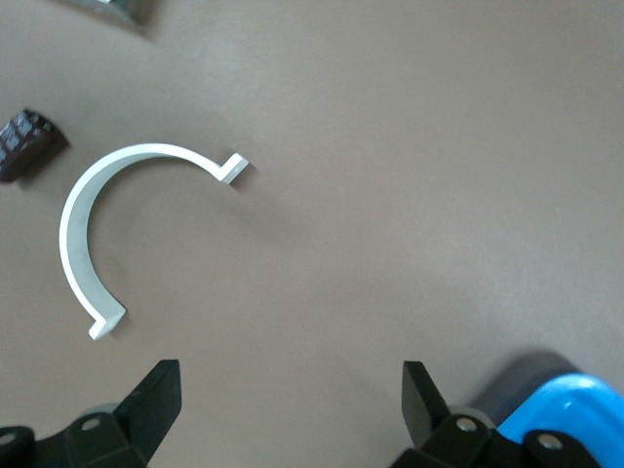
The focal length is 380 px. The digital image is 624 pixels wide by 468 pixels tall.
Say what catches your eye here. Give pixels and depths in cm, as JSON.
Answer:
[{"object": "white C-shaped bracket", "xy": [79, 224], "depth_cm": 31.8}]

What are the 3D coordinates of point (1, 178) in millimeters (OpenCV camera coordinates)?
(-258, -49, 308)

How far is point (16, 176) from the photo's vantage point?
31.6cm

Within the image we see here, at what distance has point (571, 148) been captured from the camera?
0.299 meters

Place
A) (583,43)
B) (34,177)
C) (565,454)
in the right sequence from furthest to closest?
(34,177), (583,43), (565,454)

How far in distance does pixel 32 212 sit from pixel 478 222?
38.5 centimetres

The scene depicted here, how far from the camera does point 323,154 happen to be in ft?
1.018

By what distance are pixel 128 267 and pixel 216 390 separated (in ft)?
0.445

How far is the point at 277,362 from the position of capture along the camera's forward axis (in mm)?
335

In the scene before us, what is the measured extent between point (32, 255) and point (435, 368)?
37.1cm

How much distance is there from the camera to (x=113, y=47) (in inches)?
12.18

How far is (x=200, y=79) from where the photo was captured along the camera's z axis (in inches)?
12.15

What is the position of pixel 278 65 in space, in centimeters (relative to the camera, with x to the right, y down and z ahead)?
(-3.0, -13.9, 30.4)

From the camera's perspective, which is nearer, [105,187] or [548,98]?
[548,98]

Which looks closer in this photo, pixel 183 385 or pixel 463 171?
pixel 463 171

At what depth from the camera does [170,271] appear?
0.330 metres

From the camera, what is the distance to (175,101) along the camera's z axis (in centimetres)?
31.2

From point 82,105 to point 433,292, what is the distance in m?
0.337
